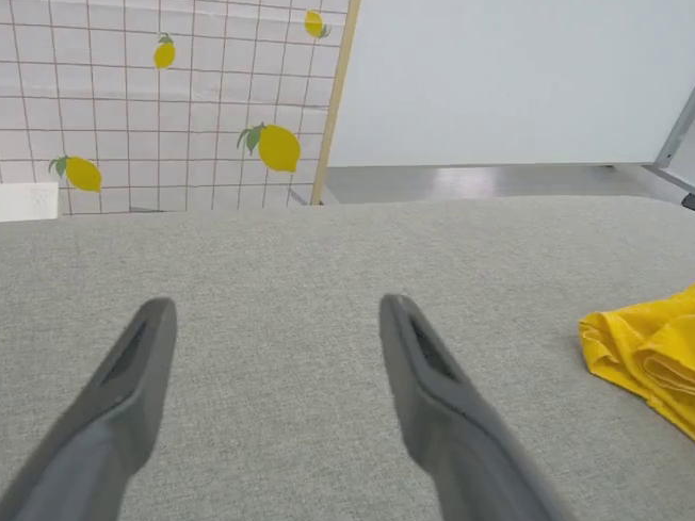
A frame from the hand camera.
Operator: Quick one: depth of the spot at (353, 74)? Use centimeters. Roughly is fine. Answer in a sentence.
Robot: It's roughly 109 centimeters from the lens.
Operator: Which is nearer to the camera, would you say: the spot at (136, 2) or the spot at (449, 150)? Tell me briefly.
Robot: The spot at (136, 2), it seems.
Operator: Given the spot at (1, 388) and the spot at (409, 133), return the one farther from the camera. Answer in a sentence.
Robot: The spot at (409, 133) is the farther one.
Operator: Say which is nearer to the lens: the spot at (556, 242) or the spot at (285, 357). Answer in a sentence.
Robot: The spot at (285, 357) is closer to the camera.
